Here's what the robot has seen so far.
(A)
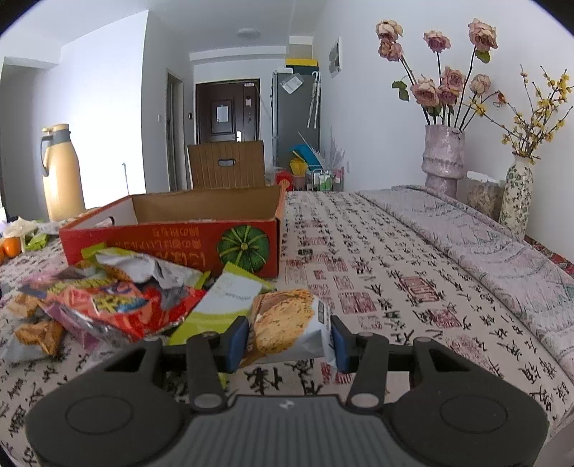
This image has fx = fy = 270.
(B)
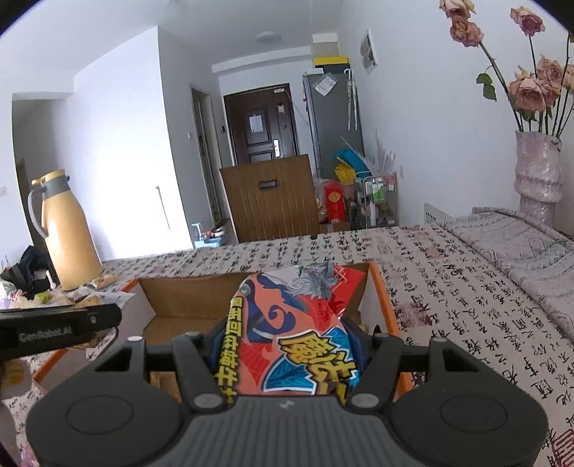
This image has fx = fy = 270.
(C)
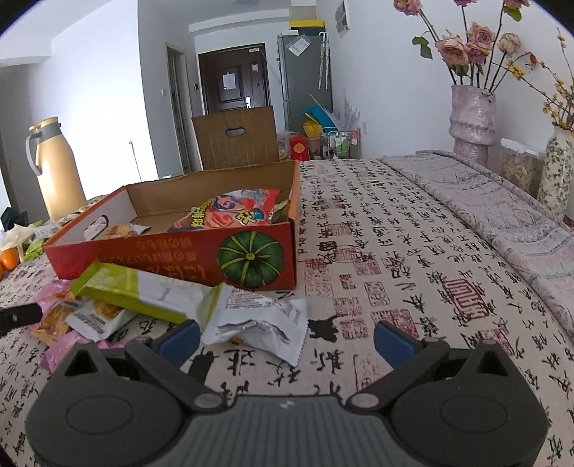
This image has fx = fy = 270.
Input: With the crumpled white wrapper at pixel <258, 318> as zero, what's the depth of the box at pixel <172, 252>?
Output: That's about 3.4 centimetres.
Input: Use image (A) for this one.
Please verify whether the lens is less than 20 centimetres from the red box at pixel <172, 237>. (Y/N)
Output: N
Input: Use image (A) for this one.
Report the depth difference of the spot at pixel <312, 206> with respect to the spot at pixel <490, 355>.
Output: Depth difference is 44.4 centimetres.
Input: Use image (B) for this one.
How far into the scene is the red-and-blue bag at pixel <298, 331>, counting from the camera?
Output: Close to 11.2 centimetres.
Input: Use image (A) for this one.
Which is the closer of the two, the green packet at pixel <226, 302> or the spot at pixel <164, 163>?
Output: The green packet at pixel <226, 302> is closest.
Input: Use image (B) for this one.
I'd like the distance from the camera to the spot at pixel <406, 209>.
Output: Its depth is about 169.1 centimetres.
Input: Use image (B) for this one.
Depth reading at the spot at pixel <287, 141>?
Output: Roughly 433.6 centimetres.
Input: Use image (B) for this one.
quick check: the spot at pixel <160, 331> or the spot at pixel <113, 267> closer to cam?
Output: It looks like the spot at pixel <160, 331> is nearer.
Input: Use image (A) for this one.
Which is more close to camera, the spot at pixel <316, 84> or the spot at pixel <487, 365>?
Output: The spot at pixel <487, 365>, I think.
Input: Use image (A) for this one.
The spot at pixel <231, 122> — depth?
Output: Roughly 430.8 centimetres from the viewpoint.
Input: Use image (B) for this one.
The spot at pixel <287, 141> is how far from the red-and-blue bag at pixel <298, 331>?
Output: About 470.5 centimetres.
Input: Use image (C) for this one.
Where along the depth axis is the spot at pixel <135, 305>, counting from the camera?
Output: That's 20.1 centimetres.
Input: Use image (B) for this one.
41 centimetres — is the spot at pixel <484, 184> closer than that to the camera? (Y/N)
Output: N
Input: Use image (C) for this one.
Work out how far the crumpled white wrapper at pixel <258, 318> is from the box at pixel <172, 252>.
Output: About 10.2 centimetres apart.
